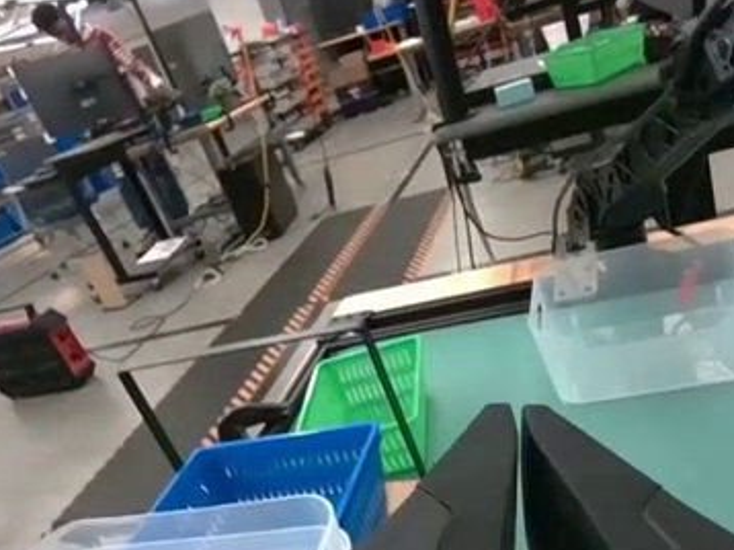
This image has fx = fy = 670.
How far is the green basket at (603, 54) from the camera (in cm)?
108.5
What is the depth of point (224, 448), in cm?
48.5
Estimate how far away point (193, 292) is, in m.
3.974
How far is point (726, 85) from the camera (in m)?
0.402
